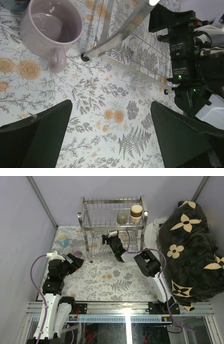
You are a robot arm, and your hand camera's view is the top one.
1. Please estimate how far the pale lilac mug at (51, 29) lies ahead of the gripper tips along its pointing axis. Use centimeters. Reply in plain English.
Close to 20 centimeters.
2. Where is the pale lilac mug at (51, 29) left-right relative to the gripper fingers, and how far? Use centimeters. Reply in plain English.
About 13 centimeters left.
